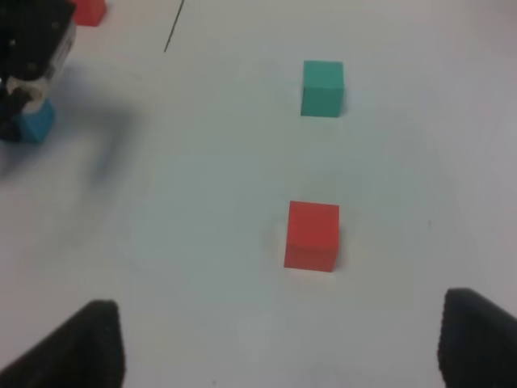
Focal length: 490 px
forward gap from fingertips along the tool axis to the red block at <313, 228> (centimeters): 24.0
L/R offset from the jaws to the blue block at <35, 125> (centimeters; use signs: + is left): +20.7
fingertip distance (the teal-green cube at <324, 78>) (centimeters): 41.1
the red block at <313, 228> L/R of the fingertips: right
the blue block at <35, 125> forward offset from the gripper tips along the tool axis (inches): 14.7
